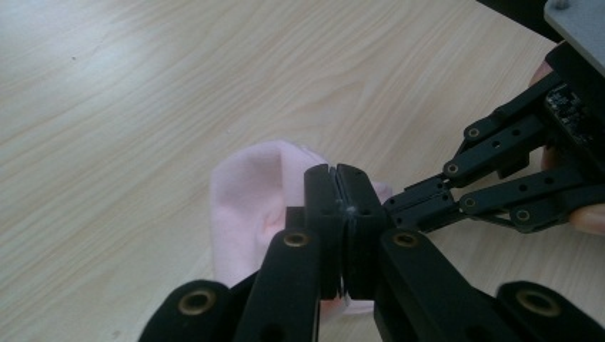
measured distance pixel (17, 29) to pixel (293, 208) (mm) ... 275
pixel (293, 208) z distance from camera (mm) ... 94
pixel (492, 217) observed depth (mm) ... 153
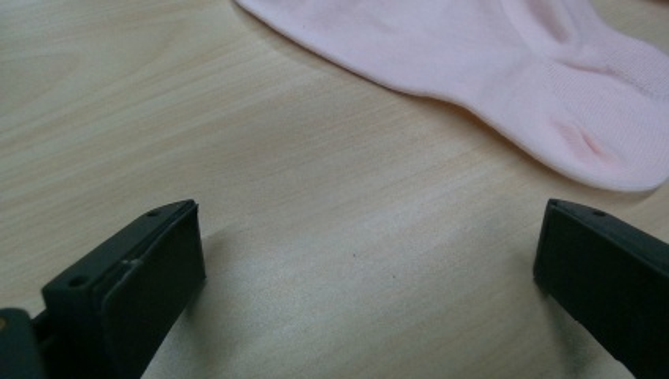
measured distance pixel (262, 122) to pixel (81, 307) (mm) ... 83
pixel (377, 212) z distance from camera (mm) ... 106
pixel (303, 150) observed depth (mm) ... 116
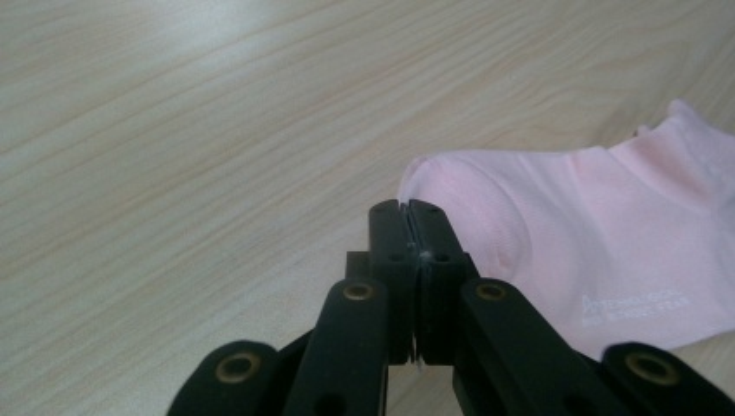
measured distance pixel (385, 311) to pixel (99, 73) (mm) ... 166
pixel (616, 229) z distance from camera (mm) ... 147
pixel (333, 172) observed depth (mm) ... 153
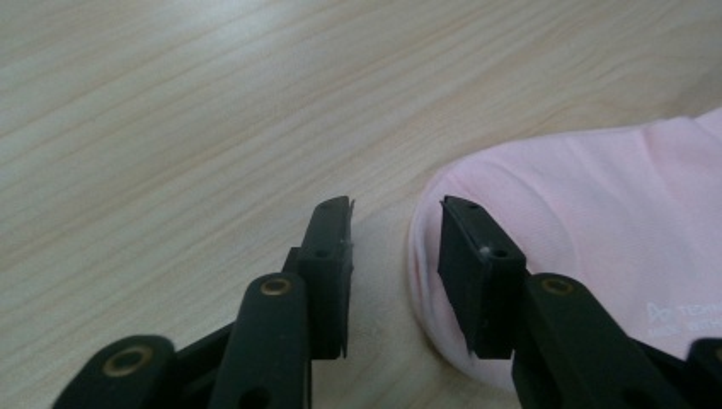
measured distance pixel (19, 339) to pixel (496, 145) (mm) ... 155
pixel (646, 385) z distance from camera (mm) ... 47
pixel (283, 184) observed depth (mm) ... 125
